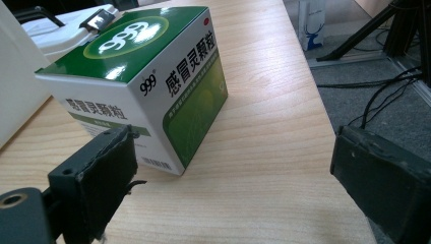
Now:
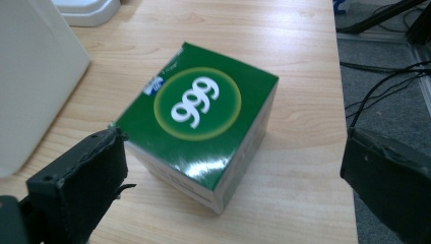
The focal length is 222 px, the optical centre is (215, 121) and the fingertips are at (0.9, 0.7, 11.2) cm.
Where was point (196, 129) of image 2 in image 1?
[120, 50]
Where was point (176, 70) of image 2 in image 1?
[113, 26]
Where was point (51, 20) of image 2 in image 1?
[16, 36]
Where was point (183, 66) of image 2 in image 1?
[120, 23]
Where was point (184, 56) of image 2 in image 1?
[123, 18]
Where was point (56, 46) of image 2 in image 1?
[21, 60]
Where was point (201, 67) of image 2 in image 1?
[136, 18]
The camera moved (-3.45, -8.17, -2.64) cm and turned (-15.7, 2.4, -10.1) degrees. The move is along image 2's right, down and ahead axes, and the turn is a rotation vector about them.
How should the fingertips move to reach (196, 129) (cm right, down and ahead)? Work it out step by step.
In image 1: (120, 50)
Lens distortion: small
With the camera's turn undone = (120, 50) rotated by (15.7, -2.4, 10.1) degrees = (115, -48)
Parallax in y = -48 - 129 = -177 px
Pixels from centre = -48 - 121 = -169 px
Depth = (focal length × move down - pixels from centre × move ahead) / parallax = (222 × (-8.17) - (-169) × (-2.64)) / (-177) = (-1813.74 - 446.16) / (-177) = -2259.9 / (-177) = 12.8 cm
Right of the camera = (x - centre x) × depth / focal length = (196 - 215) × 12.8 / 222 = -1.1 cm
Down from the camera = (y - centre y) × depth / focal length = (129 - 121) × 12.8 / 222 = 0.5 cm
Offset = (right, down, depth) - fingertips = (-1.1, 0.5, 12.8) - (0.9, 0.7, 11.2) = (-2.0, -0.2, 1.6) cm
Would closing now pinch that exact spot? no
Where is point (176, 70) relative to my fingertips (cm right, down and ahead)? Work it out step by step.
In image 1: (113, 26)
Lens distortion: small
With the camera's turn undone = (113, 26) rotated by (15.7, -2.4, 10.1) degrees = (108, -84)
Parallax in y = -84 - 70 = -154 px
Pixels from centre = -84 - 121 = -205 px
Depth = (focal length × move down - pixels from centre × move ahead) / parallax = (222 × (-8.17) - (-205) × (-2.64)) / (-154) = (-1813.74 - 541.2) / (-154) = -2354.94 / (-154) = 15.3 cm
Right of the camera = (x - centre x) × depth / focal length = (176 - 215) × 15.3 / 222 = -2.7 cm
Down from the camera = (y - centre y) × depth / focal length = (70 - 121) × 15.3 / 222 = -3.5 cm
Offset = (right, down, depth) - fingertips = (-2.7, -3.5, 15.3) - (0.9, 0.7, 11.2) = (-3.6, -4.2, 4.1) cm
Would closing now pinch that exact spot? no
